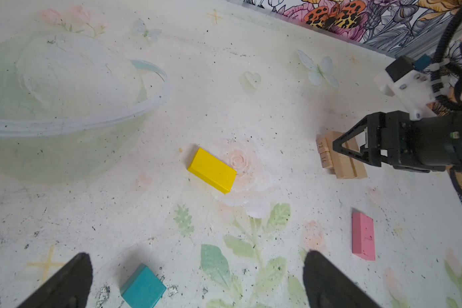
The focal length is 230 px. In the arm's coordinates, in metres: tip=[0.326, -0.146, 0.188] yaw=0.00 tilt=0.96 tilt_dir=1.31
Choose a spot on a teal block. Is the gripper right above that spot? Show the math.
Teal block: pixel (144, 289)
Where the gripper would land: (140, 259)
Offset right in the picture ~ 0.002 m
Offset up in the picture ~ -0.023 m
Picture right, in the arm's axes = (cos(yaw), sin(yaw)) = (cos(0.00), sin(0.00)) = (1.000, 0.000)
Picture up, in the arm's axes = (-sin(yaw), cos(yaw)) = (0.000, 1.000)
Move = offset right * picture right + offset up * picture up = 0.002 * (1.000, 0.000) + (-0.023) * (0.000, 1.000) = (0.002, -0.023) m
New position = tip + move = (0.326, -0.146) + (0.002, -0.023) = (0.328, -0.169) m
Distance to move = sqrt(0.002**2 + (-0.023)**2) = 0.023 m
Lined up (within 0.02 m)? 0.023 >= 0.02, so no
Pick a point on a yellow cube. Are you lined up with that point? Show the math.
Yellow cube: pixel (208, 167)
Where the gripper would land: (140, 259)
Offset right in the picture ~ 0.074 m
Offset up in the picture ~ 0.100 m
Picture right, in the arm's axes = (cos(yaw), sin(yaw)) = (cos(0.00), sin(0.00)) = (1.000, 0.000)
Picture up, in the arm's axes = (-sin(yaw), cos(yaw)) = (0.000, 1.000)
Move = offset right * picture right + offset up * picture up = 0.074 * (1.000, 0.000) + 0.100 * (0.000, 1.000) = (0.074, 0.100) m
New position = tip + move = (0.326, -0.146) + (0.074, 0.100) = (0.400, -0.046) m
Distance to move = sqrt(0.074**2 + 0.100**2) = 0.124 m
Lined up (within 0.02 m)? 0.124 >= 0.02, so no
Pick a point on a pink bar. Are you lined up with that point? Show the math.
Pink bar: pixel (364, 249)
Where the gripper would land: (140, 259)
Offset right in the picture ~ 0.327 m
Offset up in the picture ~ 0.008 m
Picture right, in the arm's axes = (cos(yaw), sin(yaw)) = (cos(0.00), sin(0.00)) = (1.000, 0.000)
Picture up, in the arm's axes = (-sin(yaw), cos(yaw)) = (0.000, 1.000)
Move = offset right * picture right + offset up * picture up = 0.327 * (1.000, 0.000) + 0.008 * (0.000, 1.000) = (0.327, 0.008) m
New position = tip + move = (0.326, -0.146) + (0.327, 0.008) = (0.653, -0.138) m
Distance to move = sqrt(0.327**2 + 0.008**2) = 0.327 m
Lined up (within 0.02 m)? 0.327 >= 0.02, so no
